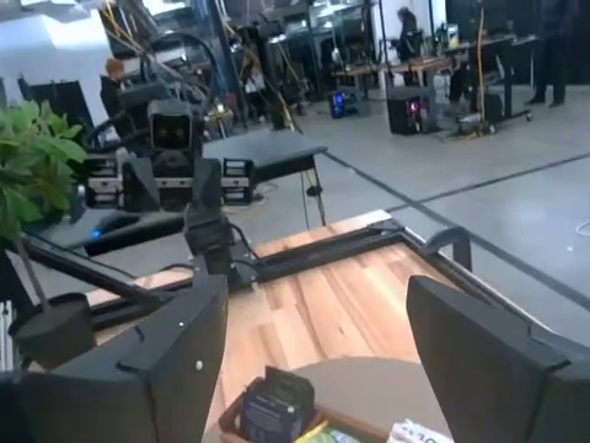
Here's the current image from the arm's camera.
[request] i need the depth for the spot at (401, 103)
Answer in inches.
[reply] Estimated at 201.0 inches.
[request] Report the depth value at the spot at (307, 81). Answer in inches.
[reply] It's 220.4 inches away.
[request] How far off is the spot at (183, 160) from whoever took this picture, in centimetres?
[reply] It's 43.8 centimetres away.
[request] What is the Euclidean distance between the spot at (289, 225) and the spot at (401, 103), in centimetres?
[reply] Best guess: 288.5 centimetres.
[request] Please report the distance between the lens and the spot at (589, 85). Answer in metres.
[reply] I'd say 4.868 metres.
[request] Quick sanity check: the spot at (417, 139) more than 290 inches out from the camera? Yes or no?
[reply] No
